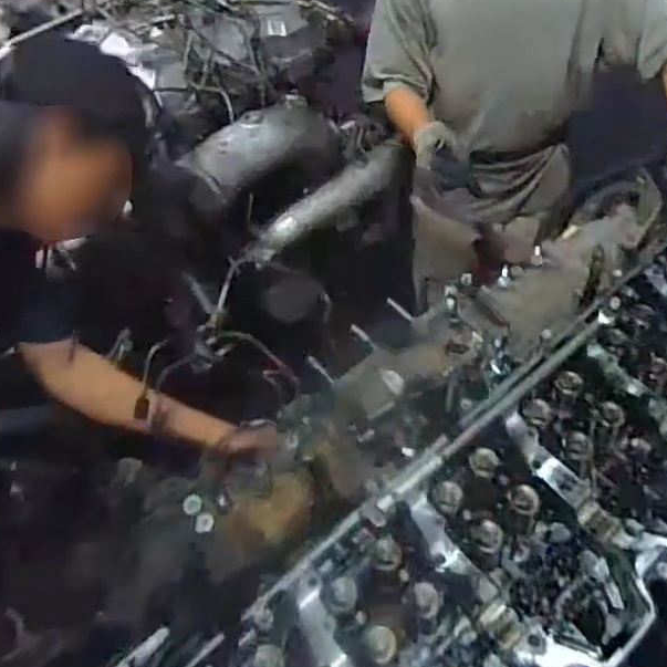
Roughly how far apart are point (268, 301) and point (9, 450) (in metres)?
0.63

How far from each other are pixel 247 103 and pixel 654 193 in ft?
2.63

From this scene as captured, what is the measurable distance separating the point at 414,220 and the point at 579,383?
26.37 inches

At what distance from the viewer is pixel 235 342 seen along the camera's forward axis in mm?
1318

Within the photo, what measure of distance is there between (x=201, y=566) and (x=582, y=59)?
1071 mm

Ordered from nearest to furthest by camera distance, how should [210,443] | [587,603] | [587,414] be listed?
[587,603] → [587,414] → [210,443]

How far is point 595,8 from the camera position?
1.13 metres

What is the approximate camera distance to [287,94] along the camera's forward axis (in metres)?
1.48

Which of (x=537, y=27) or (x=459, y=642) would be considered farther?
(x=537, y=27)

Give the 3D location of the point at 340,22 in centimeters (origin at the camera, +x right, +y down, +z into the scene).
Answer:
(1.6, -77.2, 153.8)

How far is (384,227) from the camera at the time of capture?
1.45 metres

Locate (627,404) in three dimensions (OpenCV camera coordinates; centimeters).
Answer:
(36.6, 7.9, 86.9)

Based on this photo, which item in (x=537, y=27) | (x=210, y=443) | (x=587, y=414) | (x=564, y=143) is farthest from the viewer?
(x=564, y=143)

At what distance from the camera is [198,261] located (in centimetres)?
121.9

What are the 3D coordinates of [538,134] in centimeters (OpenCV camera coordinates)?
(42.3, -41.6, 132.9)

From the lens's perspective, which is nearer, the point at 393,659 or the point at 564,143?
the point at 393,659

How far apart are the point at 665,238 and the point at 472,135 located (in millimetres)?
466

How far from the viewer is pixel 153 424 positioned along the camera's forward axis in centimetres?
102.1

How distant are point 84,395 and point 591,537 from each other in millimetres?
717

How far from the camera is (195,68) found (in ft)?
4.35

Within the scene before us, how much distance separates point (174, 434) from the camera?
1031mm

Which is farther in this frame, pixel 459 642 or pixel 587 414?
pixel 587 414

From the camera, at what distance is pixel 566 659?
0.72 metres
